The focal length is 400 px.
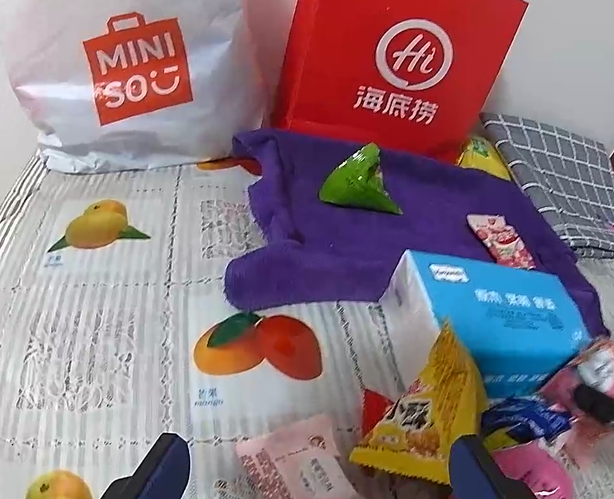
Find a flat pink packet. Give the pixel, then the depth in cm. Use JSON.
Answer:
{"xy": [307, 493], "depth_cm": 16.8}

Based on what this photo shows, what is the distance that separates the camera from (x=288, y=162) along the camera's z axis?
0.411 meters

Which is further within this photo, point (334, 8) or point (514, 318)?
point (334, 8)

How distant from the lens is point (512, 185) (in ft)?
1.568

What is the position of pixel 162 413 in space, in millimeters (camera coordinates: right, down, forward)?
(-83, 89, 198)

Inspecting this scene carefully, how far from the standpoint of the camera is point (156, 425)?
0.192m

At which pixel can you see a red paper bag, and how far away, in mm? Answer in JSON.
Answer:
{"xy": [398, 48], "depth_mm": 373}

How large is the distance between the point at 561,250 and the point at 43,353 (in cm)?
49.9

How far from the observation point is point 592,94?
1.785 ft

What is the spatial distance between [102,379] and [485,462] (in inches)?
8.26

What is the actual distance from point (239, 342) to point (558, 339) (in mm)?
221

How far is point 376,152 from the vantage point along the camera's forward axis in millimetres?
360

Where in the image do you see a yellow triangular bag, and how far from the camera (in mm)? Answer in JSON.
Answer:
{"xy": [430, 409], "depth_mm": 168}

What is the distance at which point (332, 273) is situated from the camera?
0.896 feet

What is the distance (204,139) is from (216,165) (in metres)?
0.036

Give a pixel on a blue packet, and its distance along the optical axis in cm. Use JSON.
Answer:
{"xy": [527, 419], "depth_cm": 20.0}

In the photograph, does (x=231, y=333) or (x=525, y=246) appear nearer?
(x=231, y=333)

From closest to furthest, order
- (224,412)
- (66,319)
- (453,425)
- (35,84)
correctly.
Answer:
(453,425)
(224,412)
(66,319)
(35,84)

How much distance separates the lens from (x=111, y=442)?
17.8 centimetres

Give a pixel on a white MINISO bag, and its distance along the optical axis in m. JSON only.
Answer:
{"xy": [133, 35], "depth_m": 0.283}

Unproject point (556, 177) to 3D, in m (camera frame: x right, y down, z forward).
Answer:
(0.381, -0.132, 0.527)

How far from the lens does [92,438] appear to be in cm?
17.7
